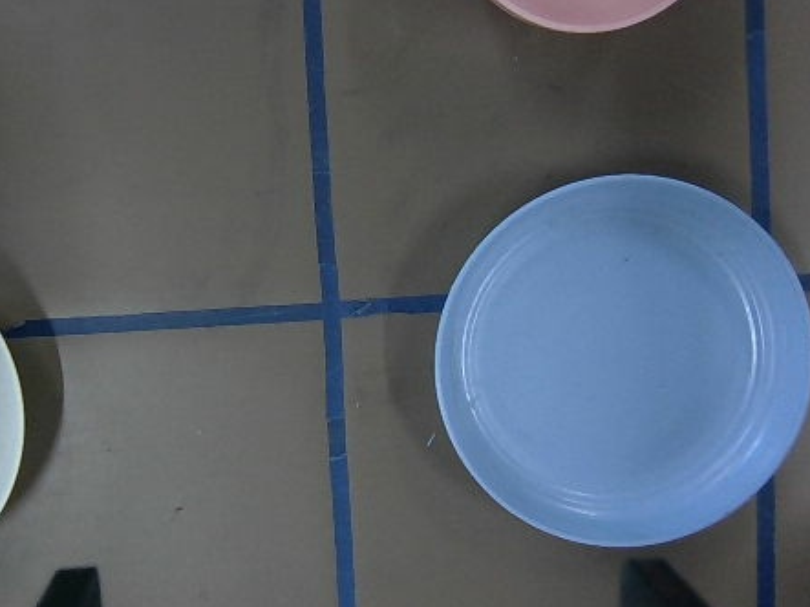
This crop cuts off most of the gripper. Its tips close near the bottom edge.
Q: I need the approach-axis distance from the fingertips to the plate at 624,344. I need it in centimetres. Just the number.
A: 31.4
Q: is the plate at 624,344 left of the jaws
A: No.
